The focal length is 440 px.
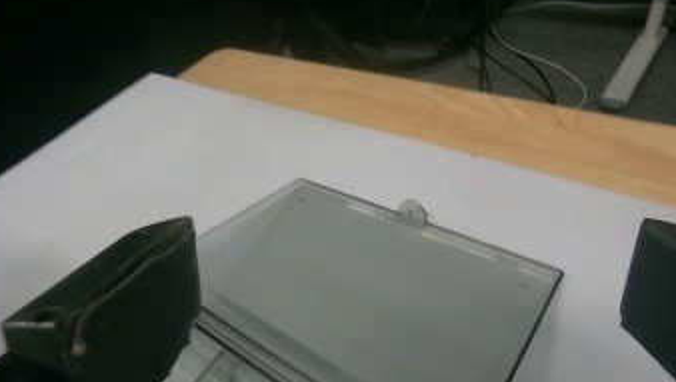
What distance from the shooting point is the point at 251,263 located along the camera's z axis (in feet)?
0.90

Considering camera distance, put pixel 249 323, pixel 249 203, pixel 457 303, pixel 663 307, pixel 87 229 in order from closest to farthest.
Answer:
1. pixel 663 307
2. pixel 457 303
3. pixel 249 323
4. pixel 249 203
5. pixel 87 229

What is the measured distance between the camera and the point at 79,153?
0.43m

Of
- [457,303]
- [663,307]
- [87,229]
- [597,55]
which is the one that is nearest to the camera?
[663,307]

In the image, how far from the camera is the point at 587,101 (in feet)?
4.05

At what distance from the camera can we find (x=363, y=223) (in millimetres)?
275

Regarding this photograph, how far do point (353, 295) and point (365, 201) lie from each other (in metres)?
0.07

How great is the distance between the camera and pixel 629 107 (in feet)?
3.83

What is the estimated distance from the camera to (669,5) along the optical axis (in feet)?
4.63

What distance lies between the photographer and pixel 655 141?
0.942 ft

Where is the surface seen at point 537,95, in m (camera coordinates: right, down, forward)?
(0.616, -0.297, 1.318)

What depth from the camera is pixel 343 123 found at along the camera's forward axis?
0.36 m

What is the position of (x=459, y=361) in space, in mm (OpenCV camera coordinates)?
(57, 80, 198)

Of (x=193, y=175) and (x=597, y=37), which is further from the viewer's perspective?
(x=597, y=37)

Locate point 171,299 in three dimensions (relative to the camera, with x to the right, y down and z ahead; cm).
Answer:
(-2.8, 1.8, 7.5)

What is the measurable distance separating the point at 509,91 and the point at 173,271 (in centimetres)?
145.2

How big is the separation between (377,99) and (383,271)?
20.7 centimetres

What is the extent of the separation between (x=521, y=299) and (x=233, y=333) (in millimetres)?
140

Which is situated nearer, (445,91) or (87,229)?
(87,229)

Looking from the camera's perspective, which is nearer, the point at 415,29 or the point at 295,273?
the point at 295,273

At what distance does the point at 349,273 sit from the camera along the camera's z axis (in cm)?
25.0

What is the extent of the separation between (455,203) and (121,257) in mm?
224

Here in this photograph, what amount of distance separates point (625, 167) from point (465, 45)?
1397 mm
